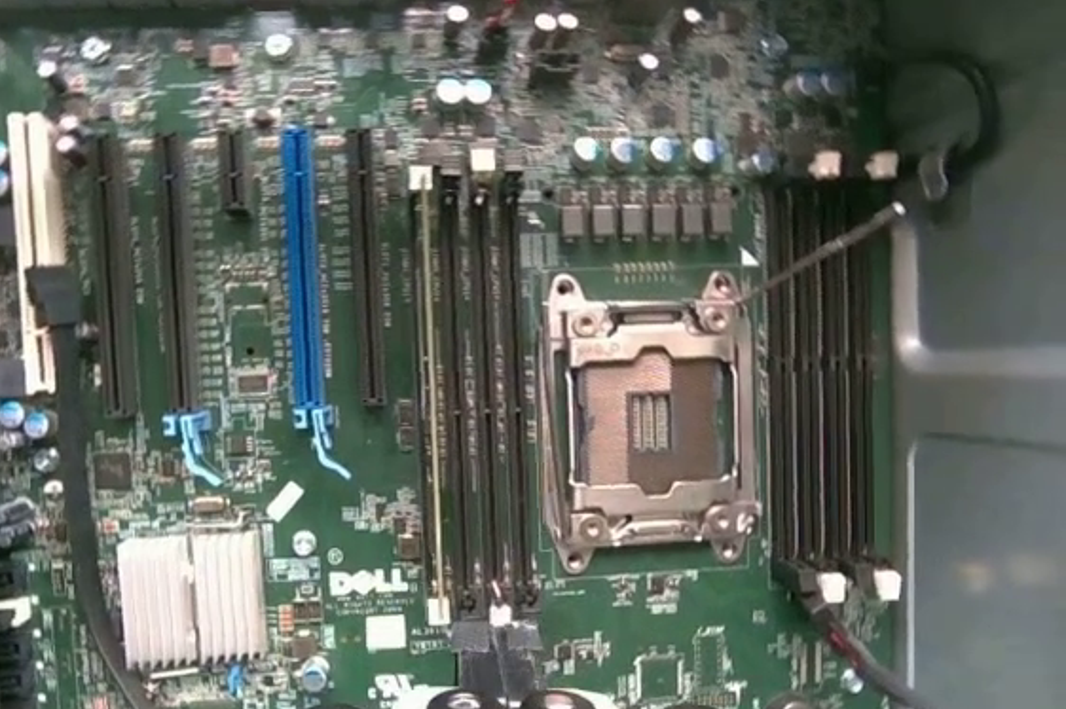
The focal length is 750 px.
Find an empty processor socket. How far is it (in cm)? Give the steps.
Pixel: (649, 410)
Edge pixels: (642, 302), (654, 542)
Apparent size = sqrt((654 - 642)^2 + (542 - 302)^2) = 240 px
Physical size: about 8.3 cm
Distance from the camera = focal length * physical size / apparent size = 750 * 8.3 / 240 = 25.9 cm
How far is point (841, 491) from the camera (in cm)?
26.6
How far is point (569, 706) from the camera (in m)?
0.111
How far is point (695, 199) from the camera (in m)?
0.259
